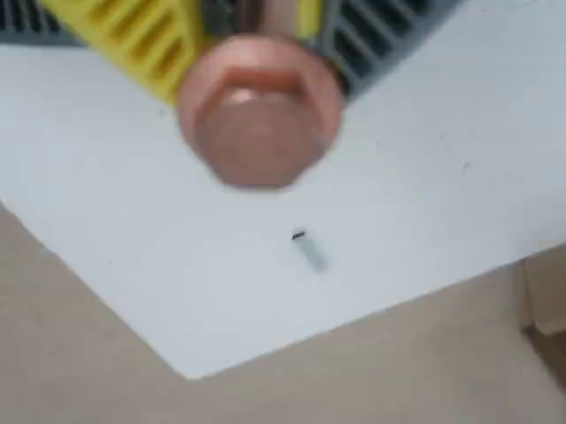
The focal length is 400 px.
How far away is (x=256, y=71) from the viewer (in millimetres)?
69

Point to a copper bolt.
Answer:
[260, 114]

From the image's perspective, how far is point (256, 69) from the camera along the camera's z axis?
69mm

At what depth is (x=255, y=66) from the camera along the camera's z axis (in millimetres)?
69
